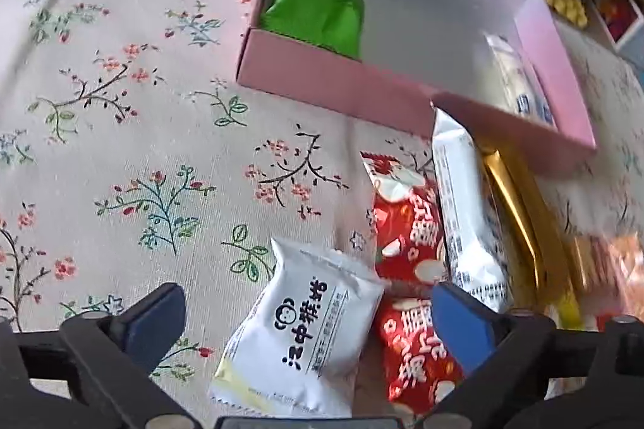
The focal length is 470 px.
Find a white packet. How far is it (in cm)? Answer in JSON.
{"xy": [304, 357], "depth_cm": 18.6}
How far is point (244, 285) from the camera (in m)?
0.21
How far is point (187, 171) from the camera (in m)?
0.23
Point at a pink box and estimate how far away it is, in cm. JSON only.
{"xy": [373, 91], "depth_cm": 26.1}
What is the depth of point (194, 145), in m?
0.24
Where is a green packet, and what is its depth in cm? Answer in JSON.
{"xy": [318, 4], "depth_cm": 23.9}
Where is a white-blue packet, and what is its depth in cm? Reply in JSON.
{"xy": [519, 78], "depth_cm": 32.5}
